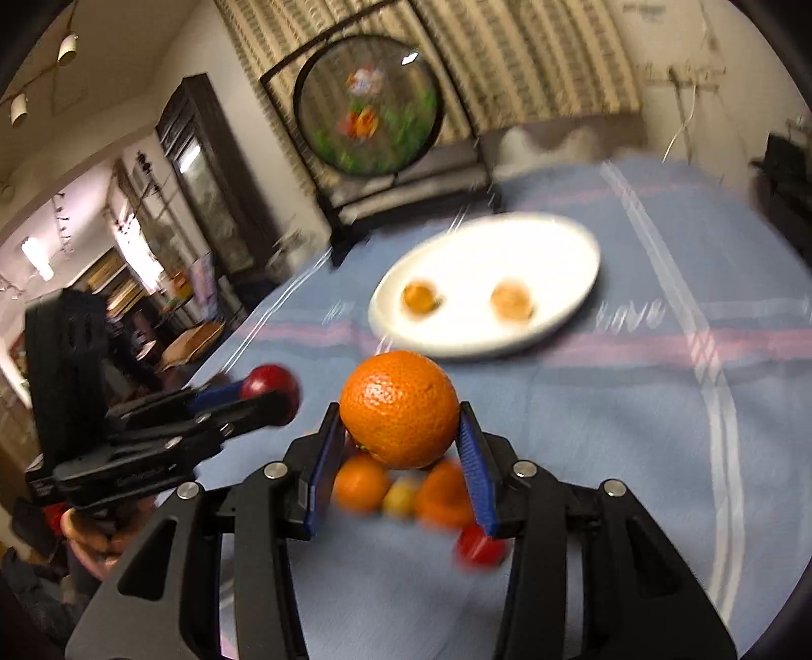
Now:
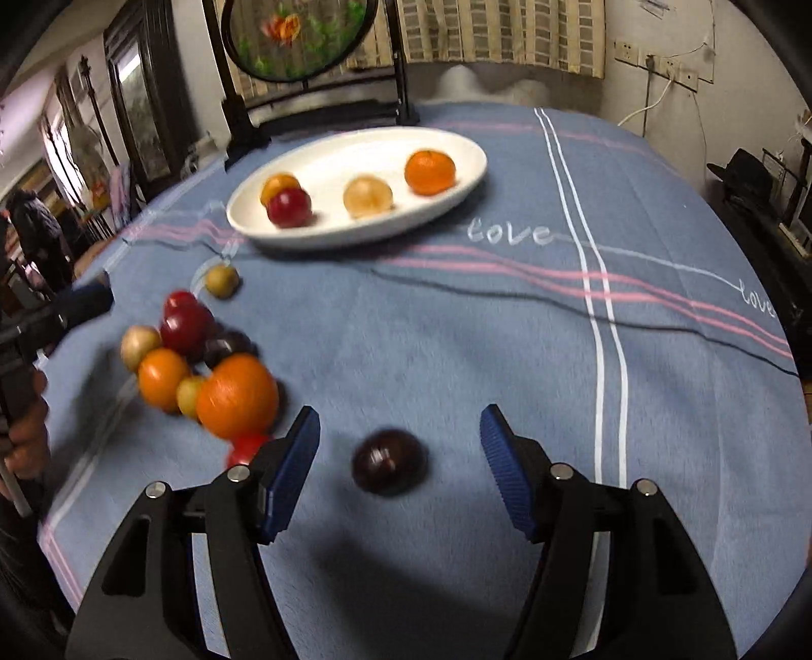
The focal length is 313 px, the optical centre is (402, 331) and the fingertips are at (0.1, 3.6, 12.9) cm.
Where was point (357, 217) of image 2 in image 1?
[508, 319]
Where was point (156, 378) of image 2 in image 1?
[358, 490]
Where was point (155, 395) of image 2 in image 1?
[356, 505]
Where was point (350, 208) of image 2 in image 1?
[501, 313]
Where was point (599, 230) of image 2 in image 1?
[694, 287]
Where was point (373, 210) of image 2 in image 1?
[521, 312]
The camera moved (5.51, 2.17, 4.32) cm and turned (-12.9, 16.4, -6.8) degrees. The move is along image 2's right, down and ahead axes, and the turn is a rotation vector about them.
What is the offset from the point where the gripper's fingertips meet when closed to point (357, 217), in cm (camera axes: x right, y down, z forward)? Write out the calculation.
Match in image 1: (508, 319)
Lens distortion: too large to triangulate
Depth: about 23.4 cm
Right of the camera: about -3.6 cm
Down from the camera: about -9.1 cm
Offset = (right, down, depth) - fingertips = (-3.6, -9.1, 23.4) - (0.1, 3.6, 12.9) = (-3.7, -12.7, 10.5) cm
Between the fingers? no
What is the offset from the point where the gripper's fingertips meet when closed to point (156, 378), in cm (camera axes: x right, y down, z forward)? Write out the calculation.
Match in image 1: (358, 490)
Lens distortion: too large to triangulate
Depth: about 14.0 cm
Right of the camera: about -14.5 cm
Down from the camera: about 2.8 cm
Offset = (right, down, depth) - fingertips = (-14.5, 2.8, 14.0) - (0.1, 3.6, 12.9) = (-14.6, -0.8, 1.1) cm
Between the fingers? no
